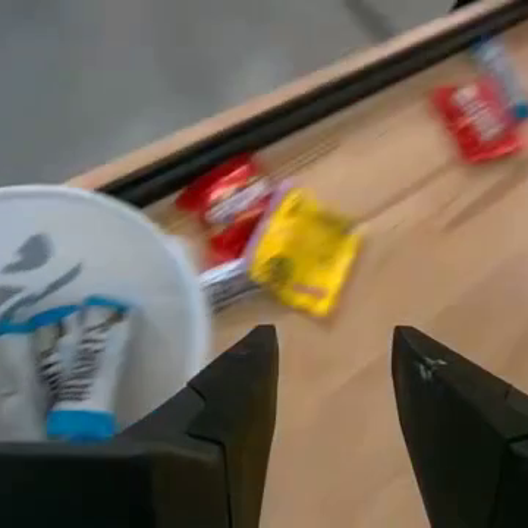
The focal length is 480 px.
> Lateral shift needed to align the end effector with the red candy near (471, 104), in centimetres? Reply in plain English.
The left/right displacement of the red candy near (471, 104) relative to the tool tip is 15.0 centimetres right.
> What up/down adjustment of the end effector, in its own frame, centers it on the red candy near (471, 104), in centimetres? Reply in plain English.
The gripper's vertical error to the red candy near (471, 104), expressed in its own frame, is 4.8 centimetres up.
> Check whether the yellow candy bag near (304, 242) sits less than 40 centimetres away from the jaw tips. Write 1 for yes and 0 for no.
1
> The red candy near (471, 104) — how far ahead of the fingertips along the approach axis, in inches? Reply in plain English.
The forward distance from the fingertips along the gripper's pointing direction to the red candy near (471, 104) is 14.4 inches.
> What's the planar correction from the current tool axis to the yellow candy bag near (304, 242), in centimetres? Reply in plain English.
Aligning the claw with the yellow candy bag near (304, 242) in the tool frame takes 0.5 centimetres left and 4.5 centimetres down.
